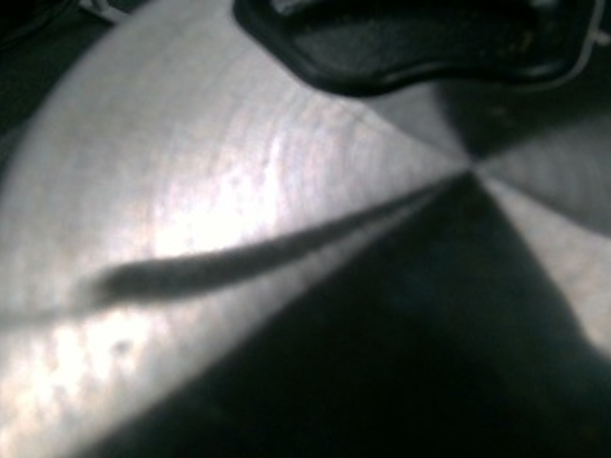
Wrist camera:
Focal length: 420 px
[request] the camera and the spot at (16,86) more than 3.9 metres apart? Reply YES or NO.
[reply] NO
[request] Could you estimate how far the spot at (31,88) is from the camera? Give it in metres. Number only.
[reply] 1.6
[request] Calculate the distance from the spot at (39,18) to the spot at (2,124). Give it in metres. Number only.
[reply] 0.6
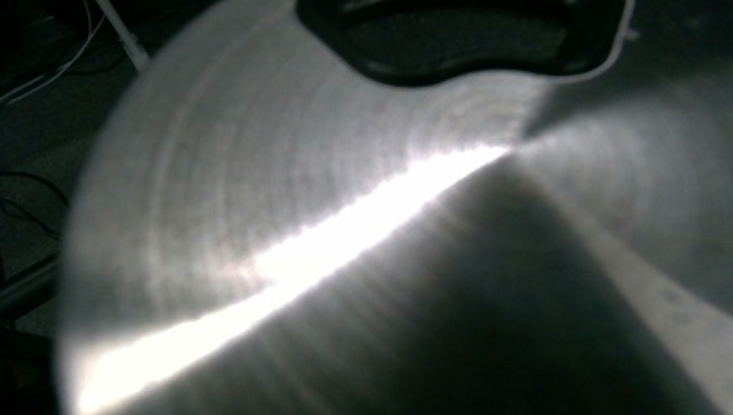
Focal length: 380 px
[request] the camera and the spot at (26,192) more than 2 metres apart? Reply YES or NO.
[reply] NO
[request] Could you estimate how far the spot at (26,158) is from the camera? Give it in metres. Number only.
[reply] 1.4
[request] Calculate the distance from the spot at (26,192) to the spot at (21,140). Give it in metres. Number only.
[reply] 0.3
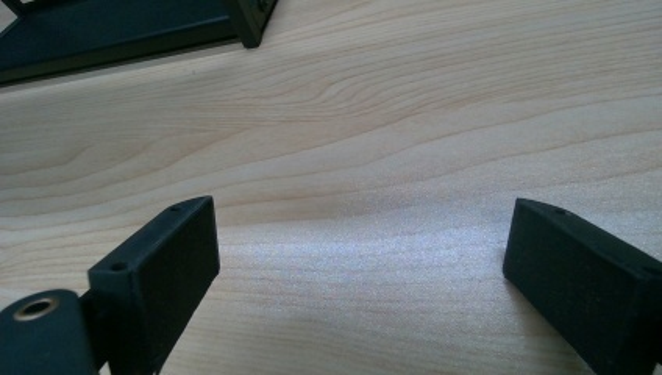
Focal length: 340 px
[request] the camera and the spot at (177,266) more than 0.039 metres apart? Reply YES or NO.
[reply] YES
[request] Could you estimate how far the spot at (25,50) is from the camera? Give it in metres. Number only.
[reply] 0.2
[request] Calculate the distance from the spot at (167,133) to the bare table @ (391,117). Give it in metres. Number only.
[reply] 0.1
